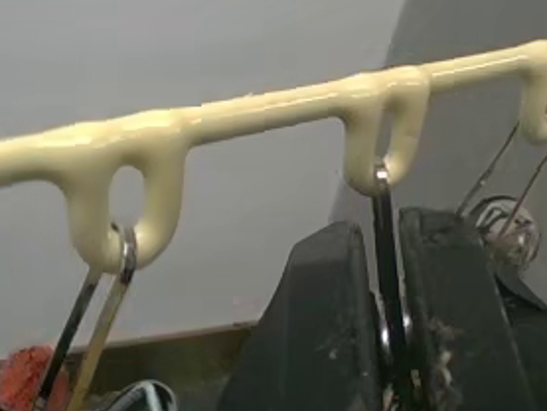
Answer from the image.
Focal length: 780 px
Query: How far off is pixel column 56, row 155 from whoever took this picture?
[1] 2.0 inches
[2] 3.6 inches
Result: 2
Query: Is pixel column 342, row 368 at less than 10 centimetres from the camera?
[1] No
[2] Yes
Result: 2
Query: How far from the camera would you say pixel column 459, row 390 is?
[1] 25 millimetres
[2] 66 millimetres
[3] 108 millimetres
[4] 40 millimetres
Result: 2
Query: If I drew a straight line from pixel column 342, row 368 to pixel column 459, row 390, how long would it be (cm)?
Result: 1.1 centimetres.
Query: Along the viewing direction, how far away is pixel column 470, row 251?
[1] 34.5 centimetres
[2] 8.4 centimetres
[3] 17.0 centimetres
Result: 2
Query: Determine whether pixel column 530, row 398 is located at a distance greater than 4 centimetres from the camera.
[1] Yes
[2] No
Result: 1
